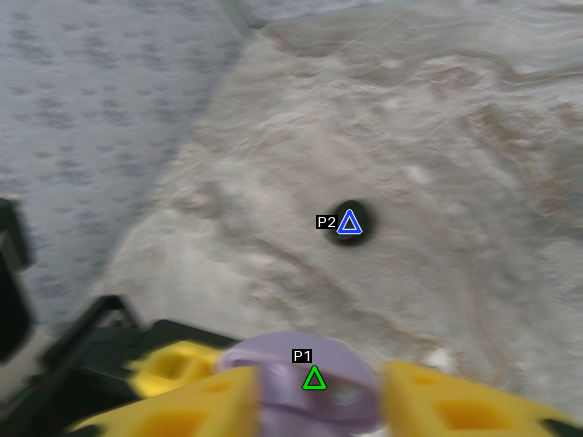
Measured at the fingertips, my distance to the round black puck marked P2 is 29 cm.
